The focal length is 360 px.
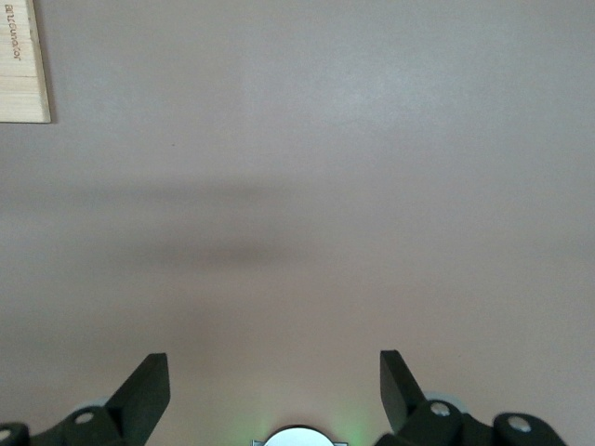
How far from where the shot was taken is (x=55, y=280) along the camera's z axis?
1.995ft

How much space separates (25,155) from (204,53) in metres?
0.323

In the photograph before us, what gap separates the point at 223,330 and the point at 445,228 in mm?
415

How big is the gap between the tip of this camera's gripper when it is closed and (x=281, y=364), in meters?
0.522

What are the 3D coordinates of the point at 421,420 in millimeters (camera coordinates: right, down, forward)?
(34, 55, 100)

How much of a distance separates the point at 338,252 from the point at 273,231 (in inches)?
4.41

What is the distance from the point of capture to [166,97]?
21.05 inches

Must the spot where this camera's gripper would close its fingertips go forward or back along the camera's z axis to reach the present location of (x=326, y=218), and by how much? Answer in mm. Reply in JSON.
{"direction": "forward", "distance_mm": 416}

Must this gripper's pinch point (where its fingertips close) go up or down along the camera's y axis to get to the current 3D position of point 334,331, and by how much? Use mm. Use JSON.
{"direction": "down", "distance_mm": 128}

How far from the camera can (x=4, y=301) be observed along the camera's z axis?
24.33 inches

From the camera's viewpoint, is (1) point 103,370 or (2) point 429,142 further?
(1) point 103,370

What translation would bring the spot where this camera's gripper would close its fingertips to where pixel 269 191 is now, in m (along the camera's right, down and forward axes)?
(-0.038, -0.111, 0.405)

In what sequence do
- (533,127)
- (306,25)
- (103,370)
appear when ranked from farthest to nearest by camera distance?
(103,370) → (533,127) → (306,25)

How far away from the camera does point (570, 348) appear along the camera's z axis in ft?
2.085

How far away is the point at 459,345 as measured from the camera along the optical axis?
63.5 cm

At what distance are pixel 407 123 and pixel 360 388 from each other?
474 millimetres

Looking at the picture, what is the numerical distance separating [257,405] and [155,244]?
0.354 metres

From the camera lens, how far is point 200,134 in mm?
548

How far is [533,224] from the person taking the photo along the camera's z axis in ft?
1.901

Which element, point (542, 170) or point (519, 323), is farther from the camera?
point (519, 323)

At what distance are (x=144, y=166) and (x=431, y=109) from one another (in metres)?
0.449

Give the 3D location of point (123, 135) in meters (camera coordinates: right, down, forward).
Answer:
(-0.271, -0.137, 0.549)

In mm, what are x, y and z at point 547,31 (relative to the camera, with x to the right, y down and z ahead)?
(353, -276, 509)

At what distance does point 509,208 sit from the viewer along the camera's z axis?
573 millimetres

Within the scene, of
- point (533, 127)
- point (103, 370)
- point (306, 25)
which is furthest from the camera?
point (103, 370)

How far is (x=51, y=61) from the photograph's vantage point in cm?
52.1

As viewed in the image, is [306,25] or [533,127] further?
[533,127]
